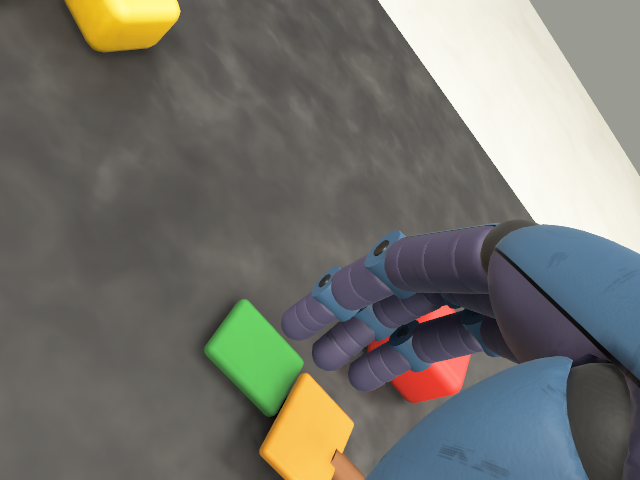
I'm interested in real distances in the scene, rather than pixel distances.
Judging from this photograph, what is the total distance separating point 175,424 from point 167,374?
0.03 meters

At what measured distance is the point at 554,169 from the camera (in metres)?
3.24

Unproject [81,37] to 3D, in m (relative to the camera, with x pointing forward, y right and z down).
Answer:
(0.360, -0.144, -0.123)

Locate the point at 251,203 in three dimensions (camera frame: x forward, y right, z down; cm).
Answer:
(41.1, -4.7, -2.5)

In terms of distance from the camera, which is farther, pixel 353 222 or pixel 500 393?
pixel 353 222

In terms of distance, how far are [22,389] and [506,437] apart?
249 millimetres

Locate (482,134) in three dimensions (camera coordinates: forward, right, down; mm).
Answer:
(2722, 743, -482)

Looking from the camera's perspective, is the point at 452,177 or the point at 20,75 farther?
the point at 452,177

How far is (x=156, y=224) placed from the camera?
35.0 centimetres

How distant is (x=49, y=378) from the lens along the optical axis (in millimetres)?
278

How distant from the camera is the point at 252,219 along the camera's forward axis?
1.333 ft

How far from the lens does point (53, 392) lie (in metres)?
0.28

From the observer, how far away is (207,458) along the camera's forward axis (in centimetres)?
32.0

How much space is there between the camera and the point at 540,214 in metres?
2.87

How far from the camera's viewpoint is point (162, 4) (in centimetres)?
35.6

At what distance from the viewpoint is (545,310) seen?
0.10 m

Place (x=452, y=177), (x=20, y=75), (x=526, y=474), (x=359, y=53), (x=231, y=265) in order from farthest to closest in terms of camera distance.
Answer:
1. (x=452, y=177)
2. (x=359, y=53)
3. (x=231, y=265)
4. (x=20, y=75)
5. (x=526, y=474)

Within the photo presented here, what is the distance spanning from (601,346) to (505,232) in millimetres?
50

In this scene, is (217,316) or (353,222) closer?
(217,316)

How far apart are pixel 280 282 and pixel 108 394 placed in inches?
5.60

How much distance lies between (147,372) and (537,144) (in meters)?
3.19

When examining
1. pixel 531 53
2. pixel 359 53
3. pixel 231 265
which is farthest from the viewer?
pixel 531 53

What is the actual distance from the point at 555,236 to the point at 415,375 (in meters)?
0.32
